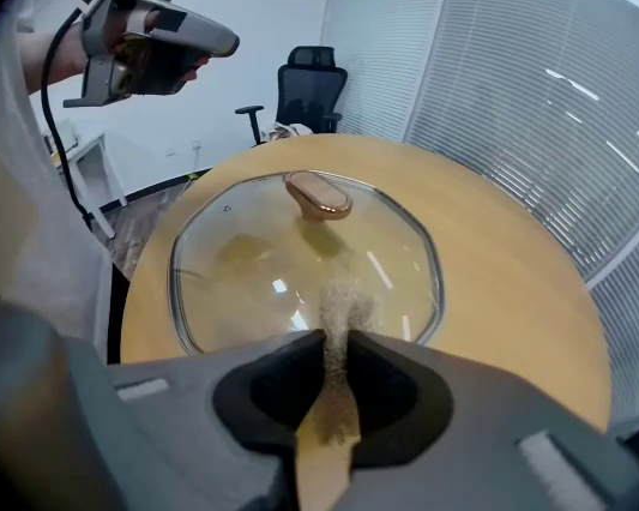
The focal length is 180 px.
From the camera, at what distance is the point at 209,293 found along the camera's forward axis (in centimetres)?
15.6

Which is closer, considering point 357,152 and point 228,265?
point 228,265

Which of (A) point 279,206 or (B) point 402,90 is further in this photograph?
(B) point 402,90

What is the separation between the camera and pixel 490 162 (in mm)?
498

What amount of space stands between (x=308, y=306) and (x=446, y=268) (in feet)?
0.583

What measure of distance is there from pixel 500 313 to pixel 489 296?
0.085ft

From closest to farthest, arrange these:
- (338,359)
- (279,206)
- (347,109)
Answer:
(338,359), (279,206), (347,109)

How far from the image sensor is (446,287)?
181mm

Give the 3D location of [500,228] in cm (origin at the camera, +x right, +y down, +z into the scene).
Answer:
(38.8, -5.2, 27.8)

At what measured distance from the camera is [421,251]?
213mm

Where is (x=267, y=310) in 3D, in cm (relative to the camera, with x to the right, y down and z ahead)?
(-4.5, 4.7, 15.4)

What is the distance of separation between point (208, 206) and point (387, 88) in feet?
3.883

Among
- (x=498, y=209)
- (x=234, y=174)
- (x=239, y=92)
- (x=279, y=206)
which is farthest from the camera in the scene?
(x=239, y=92)

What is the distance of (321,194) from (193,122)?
204.7cm

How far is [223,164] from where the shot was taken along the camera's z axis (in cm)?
32.5

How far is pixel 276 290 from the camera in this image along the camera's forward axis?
16.6 cm

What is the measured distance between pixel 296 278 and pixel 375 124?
1232mm

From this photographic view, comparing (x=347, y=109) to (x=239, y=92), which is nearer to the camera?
(x=347, y=109)

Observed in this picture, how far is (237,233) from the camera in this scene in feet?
0.677

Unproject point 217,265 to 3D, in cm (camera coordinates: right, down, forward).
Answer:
(-10.4, 1.1, 17.6)

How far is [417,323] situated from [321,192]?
0.496 feet

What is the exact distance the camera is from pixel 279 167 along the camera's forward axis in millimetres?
329

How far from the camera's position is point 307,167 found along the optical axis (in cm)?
33.8
